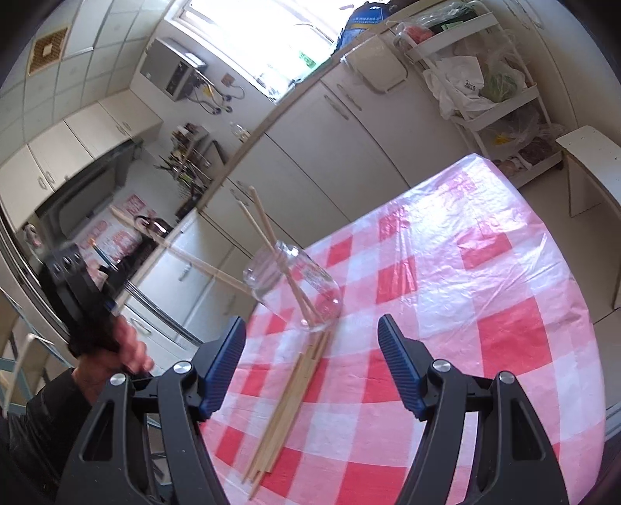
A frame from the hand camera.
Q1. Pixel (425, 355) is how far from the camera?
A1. 81 millimeters

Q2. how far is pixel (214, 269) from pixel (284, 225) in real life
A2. 515 millimeters

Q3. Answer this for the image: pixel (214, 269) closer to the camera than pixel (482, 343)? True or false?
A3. false

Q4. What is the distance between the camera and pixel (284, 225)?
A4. 1382 millimeters

